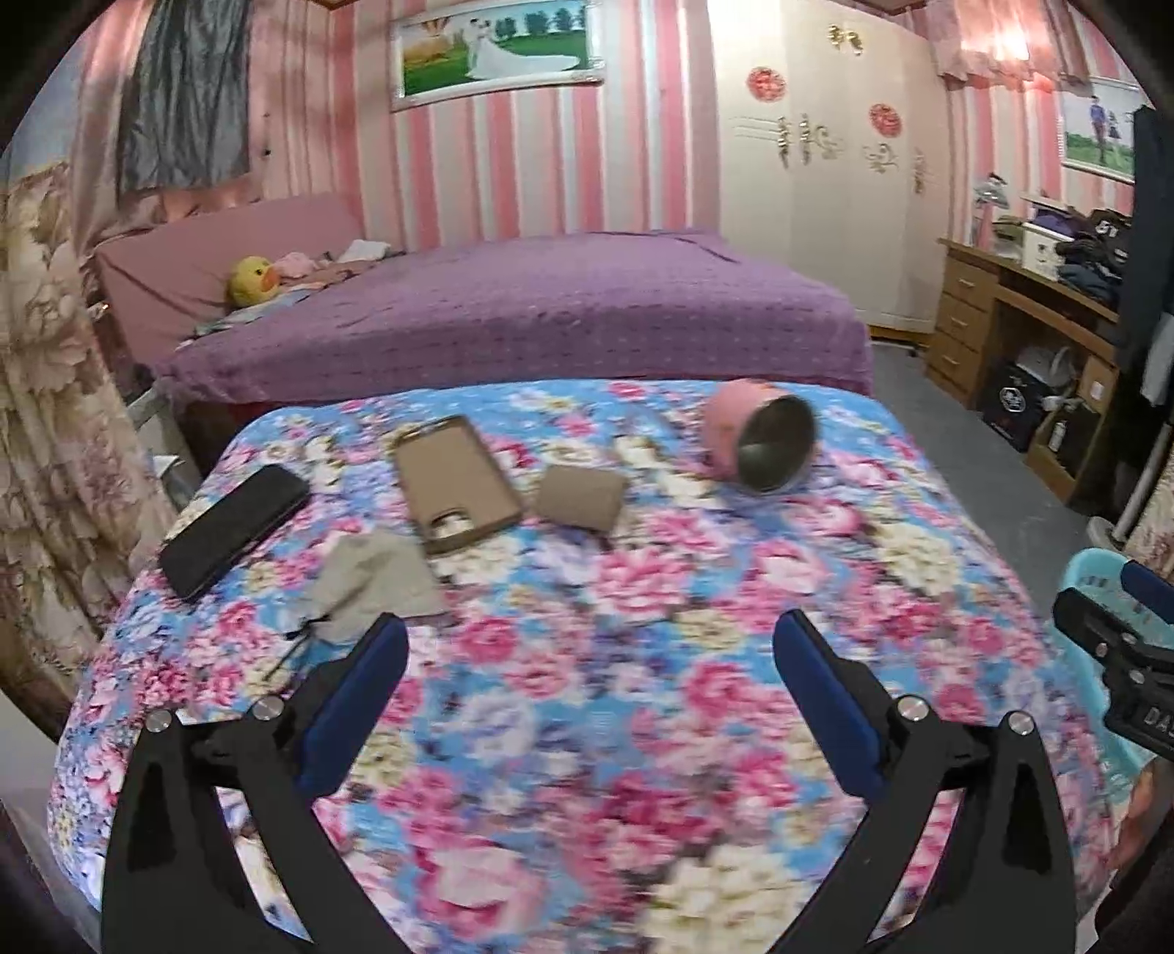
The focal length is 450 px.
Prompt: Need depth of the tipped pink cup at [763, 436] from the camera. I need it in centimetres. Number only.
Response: 33.6

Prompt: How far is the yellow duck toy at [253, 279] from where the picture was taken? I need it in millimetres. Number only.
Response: 1318

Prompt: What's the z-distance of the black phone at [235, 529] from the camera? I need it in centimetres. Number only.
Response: 28.2

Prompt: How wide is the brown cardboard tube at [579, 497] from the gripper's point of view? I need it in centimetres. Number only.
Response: 5.7

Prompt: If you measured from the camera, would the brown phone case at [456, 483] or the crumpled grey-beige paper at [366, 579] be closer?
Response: crumpled grey-beige paper

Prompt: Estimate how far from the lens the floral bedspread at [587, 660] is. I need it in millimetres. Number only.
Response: 215

